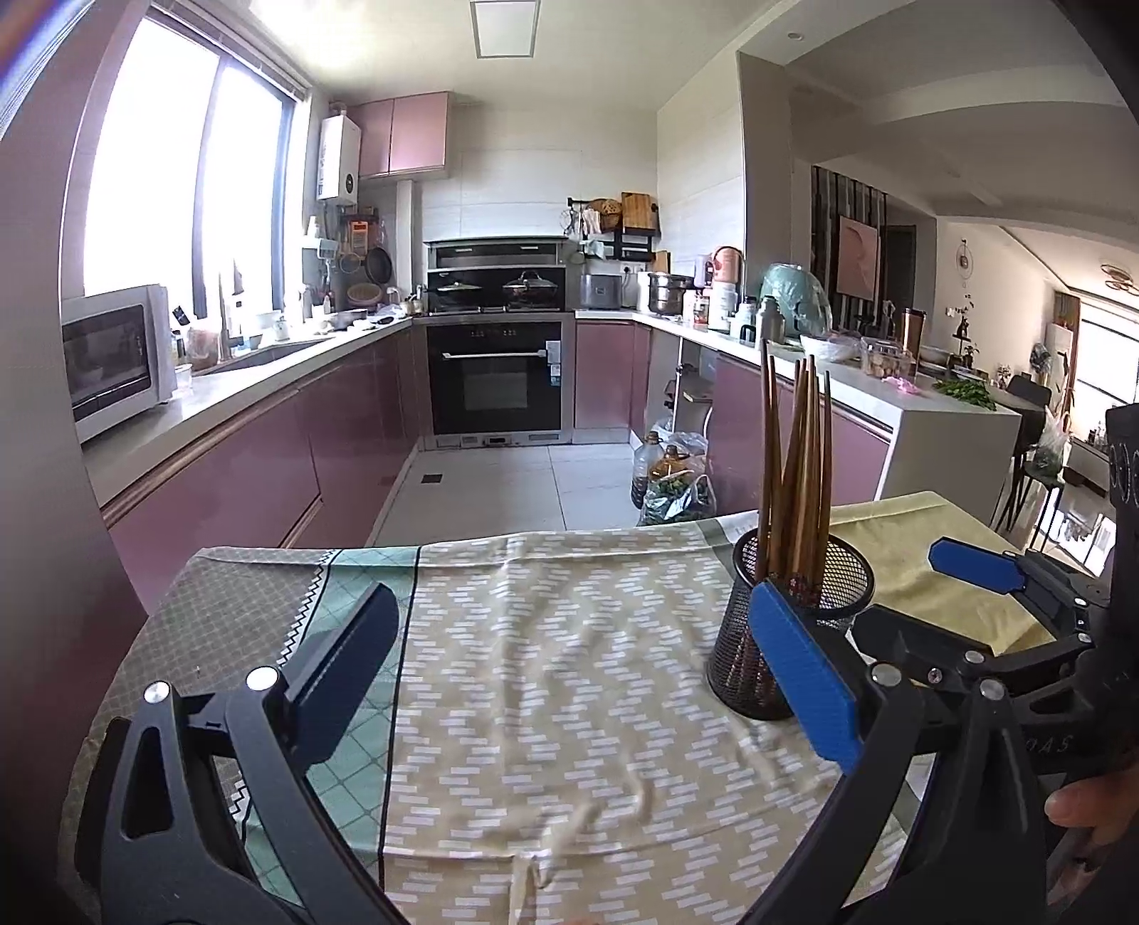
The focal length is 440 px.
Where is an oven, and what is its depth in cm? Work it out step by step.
Location: (500, 390)
Edges: (430, 383), (566, 377)
Apparent span = √((566 − 430)² + (383 − 377)²) = 136 px
True span ≈ 78.1 cm
Depth = focal length × true span ÷ apparent span = 440 × 78.1 ÷ 136 = 252.7 cm
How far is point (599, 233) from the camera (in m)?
2.617
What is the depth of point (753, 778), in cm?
18.5
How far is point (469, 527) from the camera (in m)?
1.798
